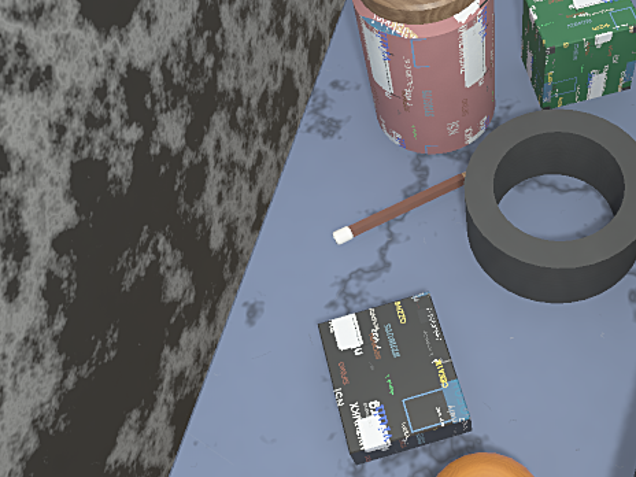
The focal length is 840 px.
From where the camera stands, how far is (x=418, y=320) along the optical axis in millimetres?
488

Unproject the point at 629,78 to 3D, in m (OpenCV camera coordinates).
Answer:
(0.211, -0.108, 0.557)

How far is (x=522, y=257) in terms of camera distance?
47.1 centimetres

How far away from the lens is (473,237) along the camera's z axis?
507 millimetres

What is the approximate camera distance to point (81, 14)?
72.1cm

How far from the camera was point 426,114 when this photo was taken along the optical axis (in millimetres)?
528

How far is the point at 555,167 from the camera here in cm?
54.0

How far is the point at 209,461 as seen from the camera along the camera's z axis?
499 millimetres

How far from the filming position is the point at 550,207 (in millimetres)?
536

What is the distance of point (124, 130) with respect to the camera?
814mm
